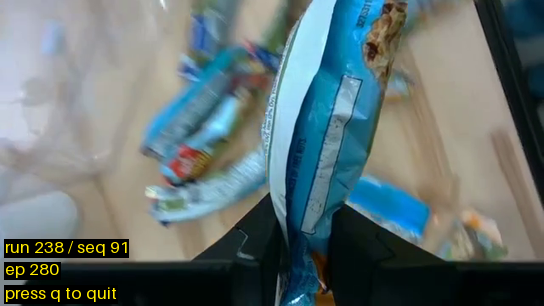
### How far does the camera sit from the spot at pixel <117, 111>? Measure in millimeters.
258

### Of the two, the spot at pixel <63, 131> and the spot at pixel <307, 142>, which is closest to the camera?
spot at pixel <307, 142>

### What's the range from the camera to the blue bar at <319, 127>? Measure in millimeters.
71

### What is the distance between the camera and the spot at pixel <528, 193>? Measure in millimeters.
240

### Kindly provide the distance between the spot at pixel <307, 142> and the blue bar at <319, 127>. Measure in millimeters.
4

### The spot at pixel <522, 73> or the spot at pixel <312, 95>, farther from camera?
spot at pixel <522, 73>

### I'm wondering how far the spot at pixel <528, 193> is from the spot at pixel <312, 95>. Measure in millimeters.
277

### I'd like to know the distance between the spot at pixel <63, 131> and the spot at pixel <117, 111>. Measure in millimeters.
58

